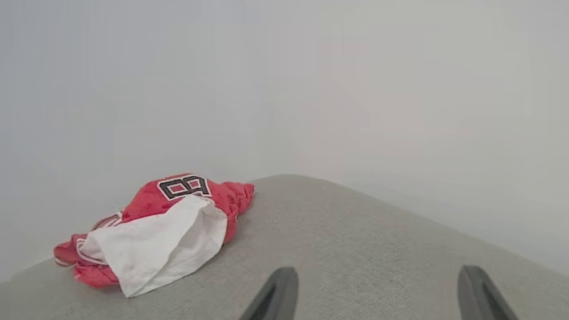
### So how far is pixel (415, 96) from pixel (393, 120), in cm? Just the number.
5.8

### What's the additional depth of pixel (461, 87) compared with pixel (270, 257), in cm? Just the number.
8.8

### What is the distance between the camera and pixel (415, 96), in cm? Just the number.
57.4

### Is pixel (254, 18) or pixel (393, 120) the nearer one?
pixel (393, 120)

